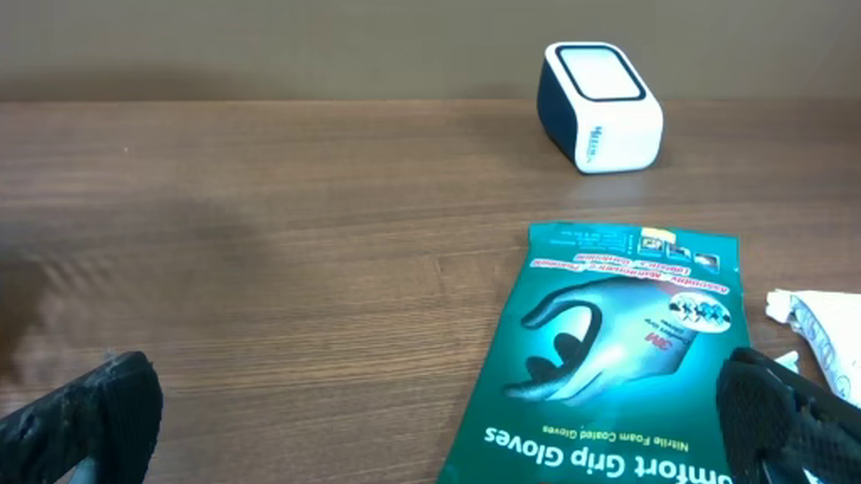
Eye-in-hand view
To reach the teal packet, which is stationary, would the white barcode scanner move closer to the camera or farther from the camera?
Closer
In the image, to move the white barcode scanner to the teal packet, is the direction down or up?
Down
For grasp planning: is the width of the white barcode scanner less than 90 millimeters? Return a boolean.
False
